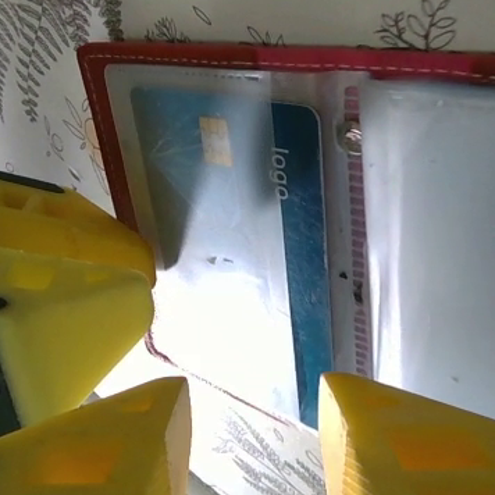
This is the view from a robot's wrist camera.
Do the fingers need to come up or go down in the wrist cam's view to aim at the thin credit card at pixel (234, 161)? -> Up.
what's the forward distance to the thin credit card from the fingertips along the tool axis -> 4.8 cm.
